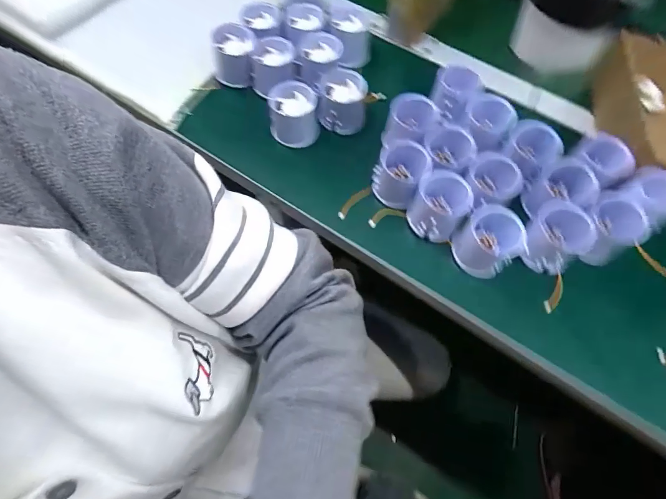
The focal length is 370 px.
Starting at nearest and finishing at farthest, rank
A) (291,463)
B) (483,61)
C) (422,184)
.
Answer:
(291,463) < (422,184) < (483,61)

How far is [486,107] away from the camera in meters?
0.426

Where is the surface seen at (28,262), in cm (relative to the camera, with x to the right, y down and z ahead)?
(-13.8, 0.6, 16.9)

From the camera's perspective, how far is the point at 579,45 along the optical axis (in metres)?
0.241

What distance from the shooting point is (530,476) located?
0.819m

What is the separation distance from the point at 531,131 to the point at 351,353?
33.2 centimetres

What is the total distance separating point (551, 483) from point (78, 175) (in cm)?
100.4

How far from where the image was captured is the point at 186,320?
0.236 meters

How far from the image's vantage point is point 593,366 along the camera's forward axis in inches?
16.33

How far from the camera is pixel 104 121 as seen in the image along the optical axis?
18.1 cm

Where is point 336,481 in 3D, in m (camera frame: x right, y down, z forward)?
(0.002, 0.124, 0.199)

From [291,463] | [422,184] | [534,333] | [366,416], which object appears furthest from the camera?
[534,333]

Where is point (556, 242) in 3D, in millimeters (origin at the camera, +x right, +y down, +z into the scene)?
(220, -7, 367)

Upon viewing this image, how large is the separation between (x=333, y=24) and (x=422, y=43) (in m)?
0.136

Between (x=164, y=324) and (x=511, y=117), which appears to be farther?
(x=511, y=117)

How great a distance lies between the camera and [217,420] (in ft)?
0.819

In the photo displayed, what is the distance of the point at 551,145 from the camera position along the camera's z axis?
40.8cm

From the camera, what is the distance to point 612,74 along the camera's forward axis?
0.468 m

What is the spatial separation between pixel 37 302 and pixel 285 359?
13.6 centimetres

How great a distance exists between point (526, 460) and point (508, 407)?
0.111 m

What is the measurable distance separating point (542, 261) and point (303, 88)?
0.330 m

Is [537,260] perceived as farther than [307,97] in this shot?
No

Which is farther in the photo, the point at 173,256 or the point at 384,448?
the point at 384,448
